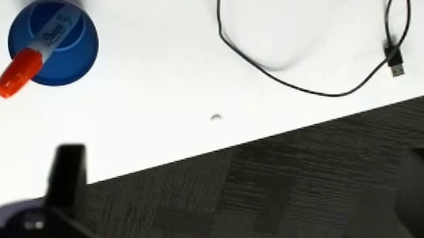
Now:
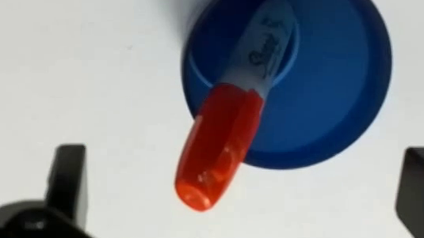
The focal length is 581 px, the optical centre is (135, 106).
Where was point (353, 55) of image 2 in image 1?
[89, 38]
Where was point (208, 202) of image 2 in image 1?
[8, 95]
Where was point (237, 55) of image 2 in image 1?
[39, 34]
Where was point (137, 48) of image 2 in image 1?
[3, 22]
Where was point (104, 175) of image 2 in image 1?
out of view
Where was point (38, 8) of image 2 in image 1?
out of view
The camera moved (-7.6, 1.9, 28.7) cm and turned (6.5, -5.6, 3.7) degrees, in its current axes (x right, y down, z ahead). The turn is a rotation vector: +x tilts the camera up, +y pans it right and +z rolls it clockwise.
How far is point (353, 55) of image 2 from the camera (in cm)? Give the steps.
Match in image 1: (89, 38)
Lens distortion: small
Corrected for the turn = (89, 38) rotated by (-6.5, 5.6, -3.7) degrees = (144, 106)
Parallax in x = 144 − 353 = -209 px
Pixels from centre = 144 − 135 = 9 px
Depth = (focal length × move right − pixels from centre × move ahead) ÷ parallax = (581 × (-7.6) − 9 × 28.7) ÷ (-209) = (-4415.6 − 258.3) ÷ (-209) = -4673.9 ÷ (-209) = 22.4 cm
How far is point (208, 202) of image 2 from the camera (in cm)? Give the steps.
Match in image 1: (8, 95)
Lens distortion: small
Corrected for the turn = (8, 95) rotated by (-6.5, 5.6, -3.7) degrees = (68, 167)
Parallax in x = 68 − 208 = -140 px
Pixels from centre = 68 − 135 = -67 px
Depth = (focal length × move right − pixels from centre × move ahead) ÷ parallax = (581 × (-7.6) − (-67) × 28.7) ÷ (-140) = (-4415.6 − (-1922.9)) ÷ (-140) = -2492.7 ÷ (-140) = 17.8 cm
